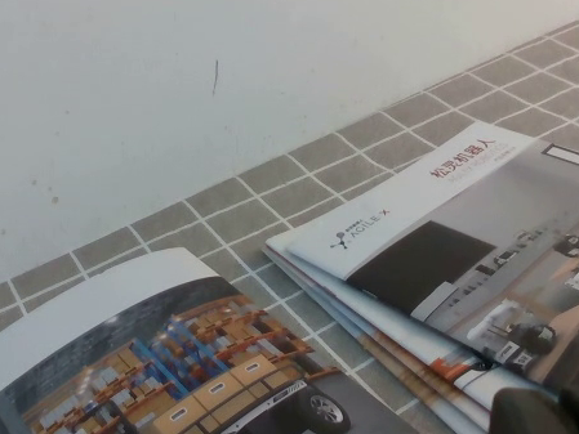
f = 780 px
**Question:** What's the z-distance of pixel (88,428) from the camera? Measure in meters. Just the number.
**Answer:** 0.414

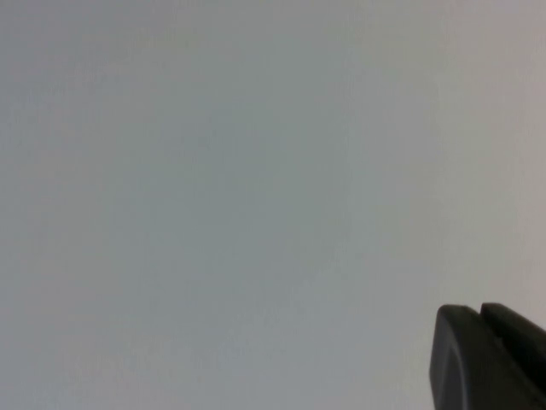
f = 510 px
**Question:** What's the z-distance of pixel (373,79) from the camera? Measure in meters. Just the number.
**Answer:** 0.318

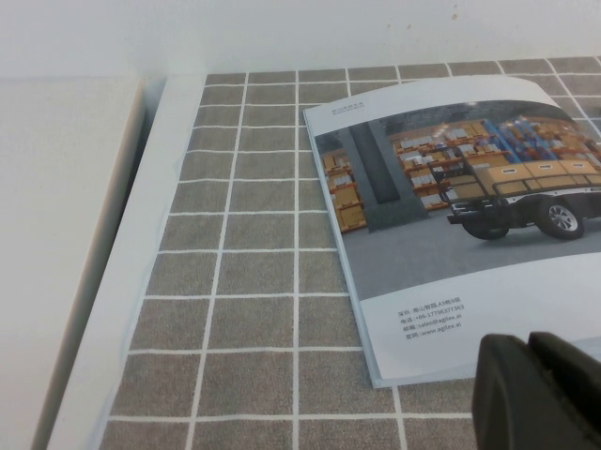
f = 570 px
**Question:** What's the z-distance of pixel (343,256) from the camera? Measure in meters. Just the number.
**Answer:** 0.349

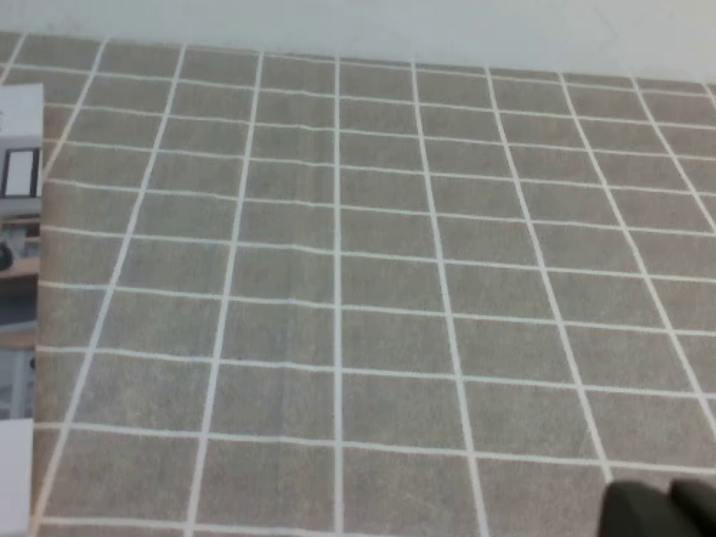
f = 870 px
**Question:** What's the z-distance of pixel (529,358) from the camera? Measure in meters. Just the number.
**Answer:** 0.371

